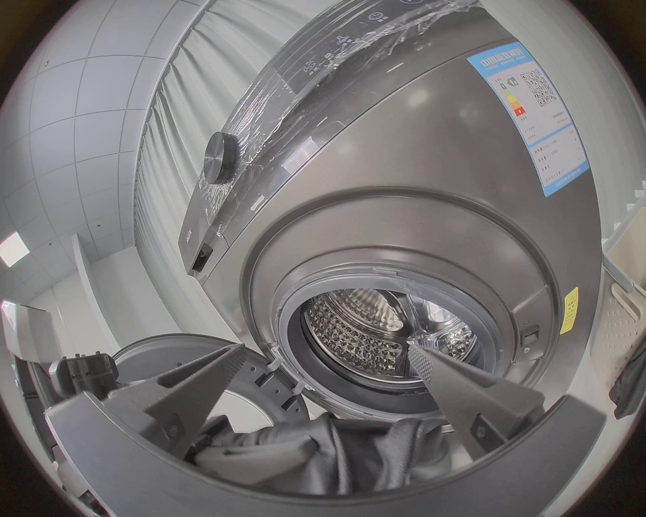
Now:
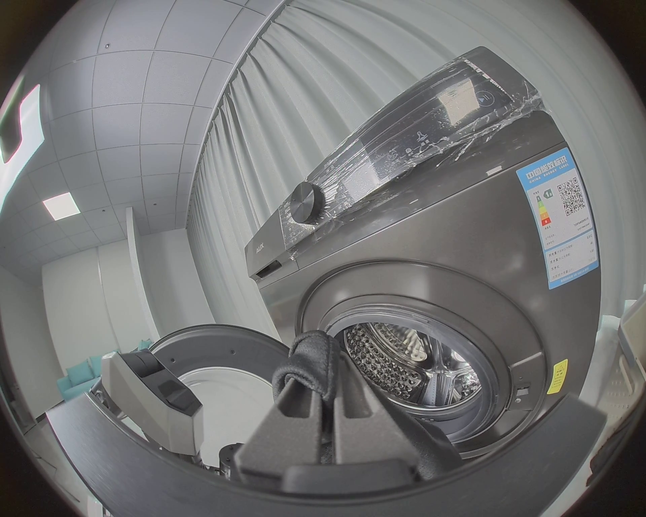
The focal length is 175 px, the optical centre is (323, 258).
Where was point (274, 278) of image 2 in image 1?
[210, 267]
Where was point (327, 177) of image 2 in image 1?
[240, 120]
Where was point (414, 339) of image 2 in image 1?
[386, 309]
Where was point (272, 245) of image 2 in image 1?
[198, 228]
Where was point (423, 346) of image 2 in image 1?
[397, 314]
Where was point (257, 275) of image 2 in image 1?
[194, 269]
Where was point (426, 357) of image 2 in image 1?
[403, 325]
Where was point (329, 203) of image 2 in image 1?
[243, 148]
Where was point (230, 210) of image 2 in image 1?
[173, 213]
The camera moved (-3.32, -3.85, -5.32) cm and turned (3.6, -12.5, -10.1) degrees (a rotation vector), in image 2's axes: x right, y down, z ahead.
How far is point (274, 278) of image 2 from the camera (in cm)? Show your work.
Match in image 1: (210, 267)
Lens distortion: too large to triangulate
Depth ≈ 36.7 cm
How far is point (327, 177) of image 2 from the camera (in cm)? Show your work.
Match in image 1: (240, 120)
Lens distortion: too large to triangulate
Depth ≈ 21.8 cm
